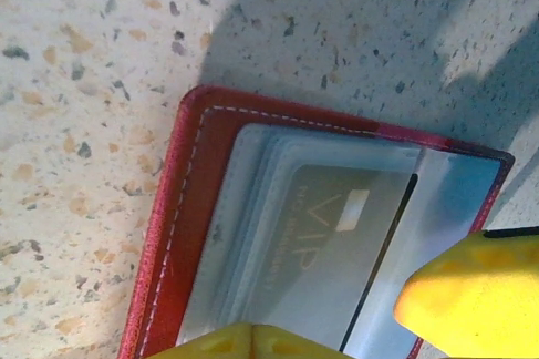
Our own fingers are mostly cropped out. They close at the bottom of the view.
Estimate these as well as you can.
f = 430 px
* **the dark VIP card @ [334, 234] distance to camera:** 0.106 m
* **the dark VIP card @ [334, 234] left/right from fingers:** 0.020 m right
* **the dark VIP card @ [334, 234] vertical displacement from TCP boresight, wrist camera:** 0.015 m up
